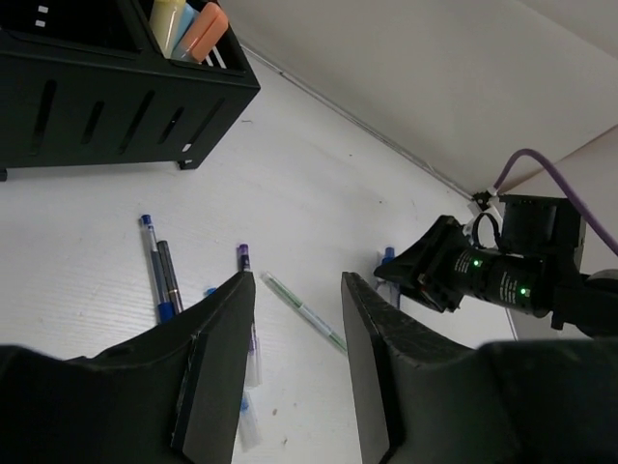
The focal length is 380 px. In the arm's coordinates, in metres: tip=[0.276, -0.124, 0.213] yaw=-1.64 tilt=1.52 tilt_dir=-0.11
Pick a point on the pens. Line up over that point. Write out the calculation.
Pens: at (154, 266)
Where the gripper would land: (131, 384)
Error right in the picture: about -0.008 m (as if seen from straight overhead; perspective puts the point's pixel right of the landing spot)
Error up in the picture: about 0.097 m
Picture right, in the arm's axes = (cos(yaw), sin(yaw)) = (cos(-1.64), sin(-1.64)) = (-0.069, -0.998)
Picture up, in the arm's axes = (-sin(yaw), cos(yaw)) = (0.998, -0.069)
Move = error right * picture right + error up * picture up = -0.008 * (-0.069, -0.998) + 0.097 * (0.998, -0.069) = (0.097, 0.001) m
Goal = tip + move = (0.276, -0.124) + (0.097, 0.001) = (0.373, -0.123) m
Length of the move = sqrt(0.097^2 + 0.001^2) = 0.097 m
Lined up before the move (within 0.02 m)? 0.097 >= 0.02, so no
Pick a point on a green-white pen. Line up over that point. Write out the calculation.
Green-white pen: at (304, 311)
Where the gripper would land: (131, 384)
Error right in the picture: about 0.158 m
Error up in the picture: about 0.101 m
Picture right, in the arm's axes = (cos(yaw), sin(yaw)) = (cos(-1.64), sin(-1.64)) = (-0.069, -0.998)
Picture up, in the arm's axes = (-sin(yaw), cos(yaw)) = (0.998, -0.069)
Move = error right * picture right + error up * picture up = 0.158 * (-0.069, -0.998) + 0.101 * (0.998, -0.069) = (0.090, -0.165) m
Goal = tip + move = (0.276, -0.124) + (0.090, -0.165) = (0.366, -0.289) m
Length of the move = sqrt(0.090^2 + (-0.165)^2) = 0.188 m
Lined up before the move (within 0.02 m)? 0.188 >= 0.02, so no
